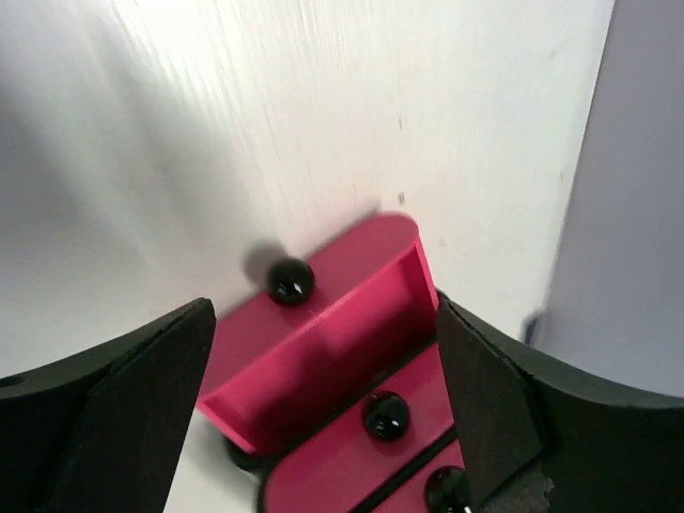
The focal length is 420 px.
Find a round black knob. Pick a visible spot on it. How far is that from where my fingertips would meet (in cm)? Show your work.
Where the fingertips would meet: pixel (324, 309), depth ≈ 14.9 cm
Round black knob: pixel (291, 280), depth ≈ 23.8 cm
Forward = object depth − fingertip depth = 23.8 − 14.9 = 8.9 cm
Right of the fingertips ≈ -2.3 cm
Down from the fingertips ≈ -0.7 cm
Distance = √(forward² + right² + down²) = √(8.9² + (-2.3)² + (-0.7)²) = 9.2 cm
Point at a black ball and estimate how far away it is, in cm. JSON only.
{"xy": [447, 496], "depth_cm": 21.7}
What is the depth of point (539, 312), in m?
0.558
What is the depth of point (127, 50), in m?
0.170
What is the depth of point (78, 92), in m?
0.169
